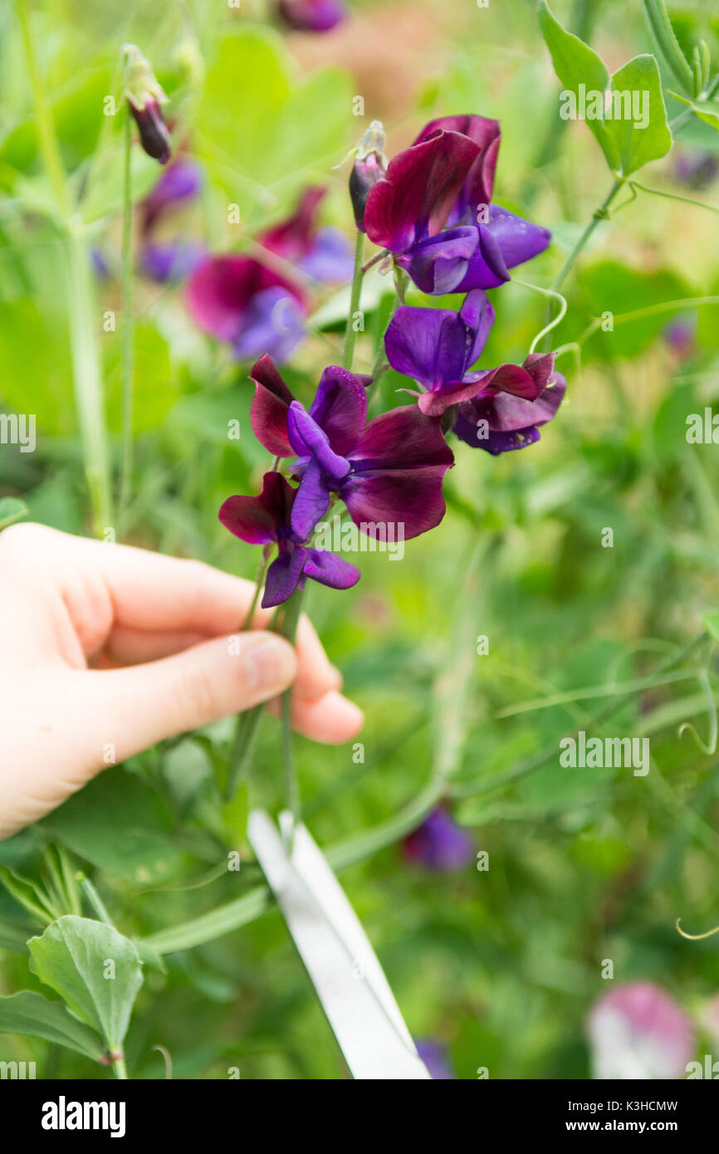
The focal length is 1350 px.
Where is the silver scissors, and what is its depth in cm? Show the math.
Pixel: (335, 952)
Edge pixels: (259, 809), (399, 1079)
Apparent size = sqrt((399 - 259)**2 + (1079 - 809)**2) = 304 px
Real size ~ 8.0 cm
Distance from the camera = focal length * real size / apparent size = 1350 * 8.0 / 304 = 35.5 cm
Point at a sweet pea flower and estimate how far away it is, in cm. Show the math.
Pixel: (352, 452)
Edge pixels: (251, 376), (442, 508)
Apparent size = sqrt((442 - 251)**2 + (508 - 376)**2) = 232 px
Real size ~ 5.0 cm
Distance from the camera = focal length * real size / apparent size = 1350 * 5.0 / 232 = 29.1 cm
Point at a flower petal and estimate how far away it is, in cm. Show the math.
Pixel: (398, 472)
Edge pixels: (387, 524), (413, 405)
Apparent size = sqrt((413 - 387)**2 + (524 - 405)**2) = 122 px
Real size ~ 2.6 cm
Distance from the camera = focal length * real size / apparent size = 1350 * 2.6 / 122 = 28.8 cm
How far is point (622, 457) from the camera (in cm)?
47.0
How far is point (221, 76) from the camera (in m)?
0.48
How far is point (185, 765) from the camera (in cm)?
38.5
